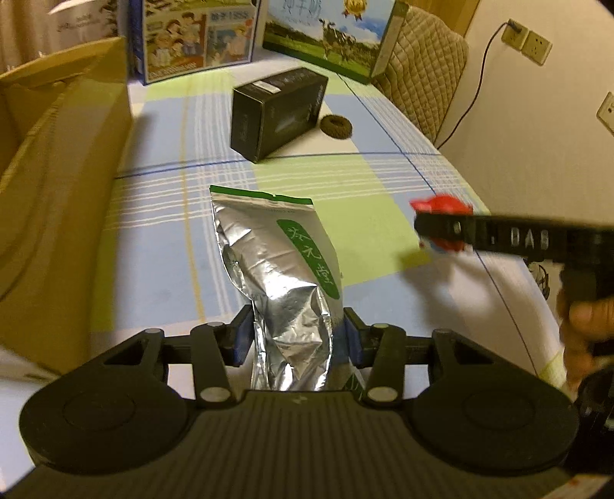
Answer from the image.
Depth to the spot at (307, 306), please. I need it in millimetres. 133 millimetres
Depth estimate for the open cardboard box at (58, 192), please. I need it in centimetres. 13.5 centimetres
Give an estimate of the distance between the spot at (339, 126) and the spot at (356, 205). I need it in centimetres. 13.4 centimetres
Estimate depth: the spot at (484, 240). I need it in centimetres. 12.1 centimetres
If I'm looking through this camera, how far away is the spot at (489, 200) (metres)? 0.793 metres
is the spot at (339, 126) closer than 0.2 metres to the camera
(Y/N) N
